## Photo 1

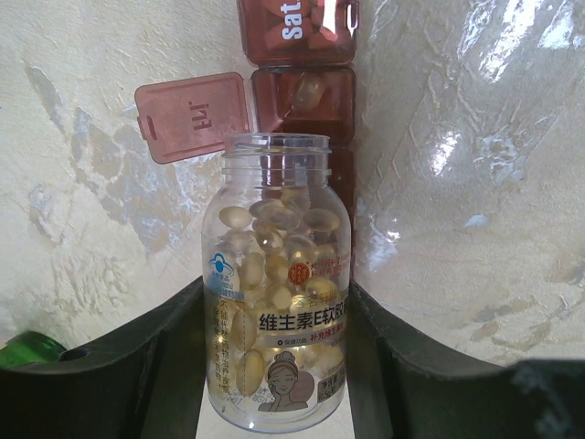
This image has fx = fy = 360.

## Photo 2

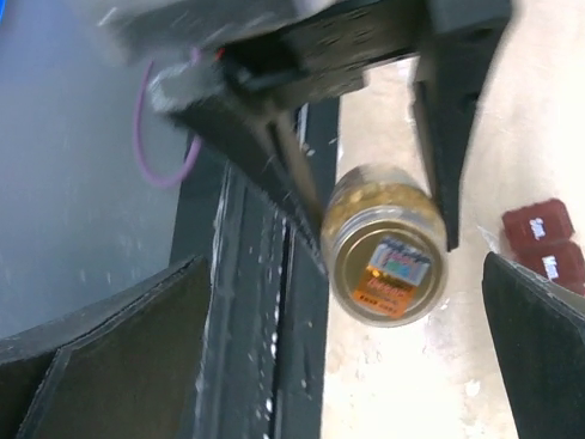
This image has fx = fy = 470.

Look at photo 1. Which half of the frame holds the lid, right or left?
left
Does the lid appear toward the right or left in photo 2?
right
